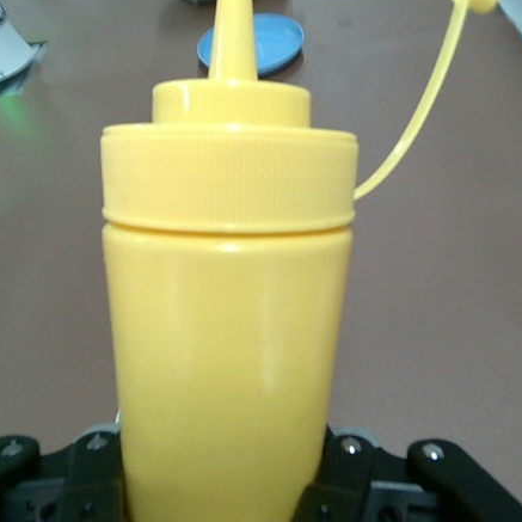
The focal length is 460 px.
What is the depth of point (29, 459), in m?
0.107
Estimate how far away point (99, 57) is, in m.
0.944
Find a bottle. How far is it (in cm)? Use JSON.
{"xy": [231, 196], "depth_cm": 7.4}
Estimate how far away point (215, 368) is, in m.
0.082
